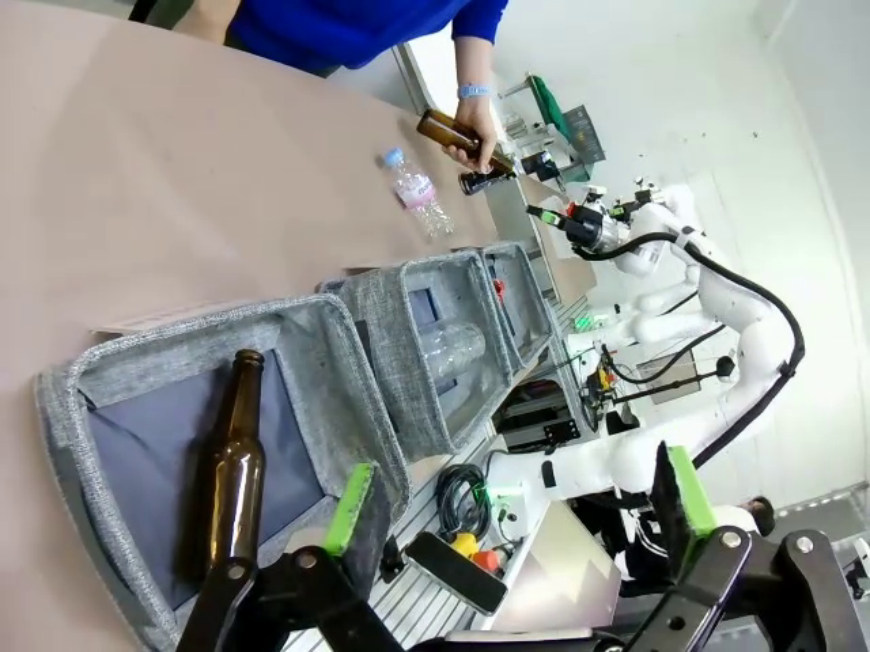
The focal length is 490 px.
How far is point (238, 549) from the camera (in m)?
0.319
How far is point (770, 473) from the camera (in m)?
3.053
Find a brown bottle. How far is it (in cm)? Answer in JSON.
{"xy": [237, 448], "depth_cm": 34.7}
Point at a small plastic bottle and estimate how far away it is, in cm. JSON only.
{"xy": [415, 189], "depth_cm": 76.1}
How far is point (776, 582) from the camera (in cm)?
7.5
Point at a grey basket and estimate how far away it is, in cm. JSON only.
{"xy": [324, 421], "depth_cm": 48.1}
